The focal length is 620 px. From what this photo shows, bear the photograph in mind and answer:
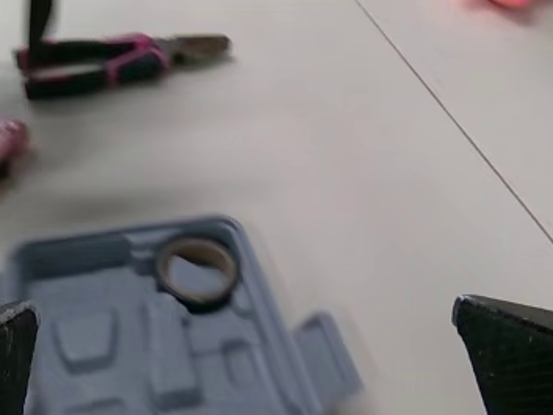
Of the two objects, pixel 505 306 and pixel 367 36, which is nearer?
pixel 505 306

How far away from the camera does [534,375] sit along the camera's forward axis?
8.4 centimetres

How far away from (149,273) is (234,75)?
0.649ft

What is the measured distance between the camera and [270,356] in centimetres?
26.8

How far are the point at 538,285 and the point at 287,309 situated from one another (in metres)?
0.138

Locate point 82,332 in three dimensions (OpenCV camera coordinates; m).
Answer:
(-0.089, 0.057, 0.268)

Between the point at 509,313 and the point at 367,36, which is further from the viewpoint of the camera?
the point at 367,36

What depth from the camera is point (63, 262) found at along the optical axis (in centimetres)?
29.3

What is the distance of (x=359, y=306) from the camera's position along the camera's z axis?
0.309 m

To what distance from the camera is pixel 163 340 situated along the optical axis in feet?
0.869

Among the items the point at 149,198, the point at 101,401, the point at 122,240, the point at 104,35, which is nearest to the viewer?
the point at 101,401

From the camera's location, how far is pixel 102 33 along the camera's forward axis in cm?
46.7

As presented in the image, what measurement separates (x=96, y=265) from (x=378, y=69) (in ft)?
0.910

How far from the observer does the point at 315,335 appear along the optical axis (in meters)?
0.264

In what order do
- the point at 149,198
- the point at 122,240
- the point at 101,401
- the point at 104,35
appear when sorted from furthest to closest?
the point at 104,35 → the point at 149,198 → the point at 122,240 → the point at 101,401

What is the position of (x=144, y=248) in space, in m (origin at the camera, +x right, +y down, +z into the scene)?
(-0.066, 0.020, 0.300)

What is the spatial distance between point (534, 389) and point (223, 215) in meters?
0.241

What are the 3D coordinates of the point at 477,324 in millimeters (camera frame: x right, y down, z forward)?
(31, 19, 100)

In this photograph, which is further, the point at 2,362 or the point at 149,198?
the point at 149,198

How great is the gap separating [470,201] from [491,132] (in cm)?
7.8

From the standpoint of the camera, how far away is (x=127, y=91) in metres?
0.421

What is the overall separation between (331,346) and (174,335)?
0.069 m

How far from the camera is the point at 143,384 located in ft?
0.832
